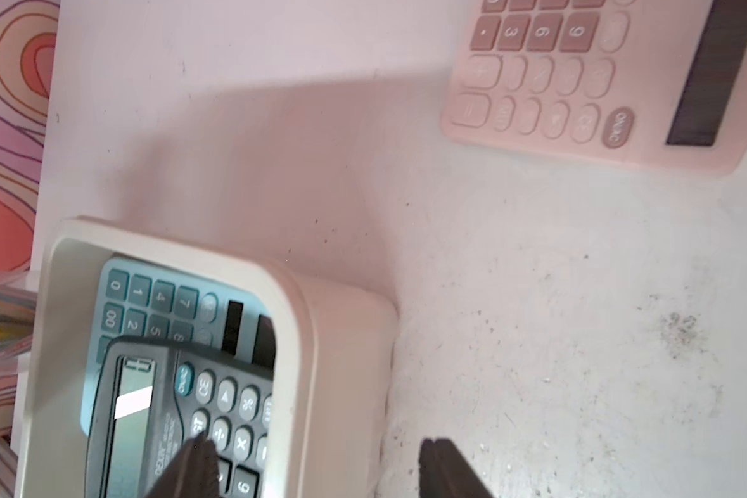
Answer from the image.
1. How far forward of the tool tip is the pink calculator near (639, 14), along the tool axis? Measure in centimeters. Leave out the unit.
16.3
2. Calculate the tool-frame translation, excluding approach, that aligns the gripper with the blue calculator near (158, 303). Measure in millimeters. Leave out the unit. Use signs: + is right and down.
(-114, 85)
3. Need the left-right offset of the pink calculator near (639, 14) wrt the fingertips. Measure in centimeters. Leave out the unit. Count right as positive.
15.0
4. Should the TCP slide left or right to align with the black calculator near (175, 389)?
left
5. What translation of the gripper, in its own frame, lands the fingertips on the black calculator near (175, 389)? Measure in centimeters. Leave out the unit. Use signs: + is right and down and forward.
(-9.0, 10.7, 12.0)
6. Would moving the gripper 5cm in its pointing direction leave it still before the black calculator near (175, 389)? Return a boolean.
True
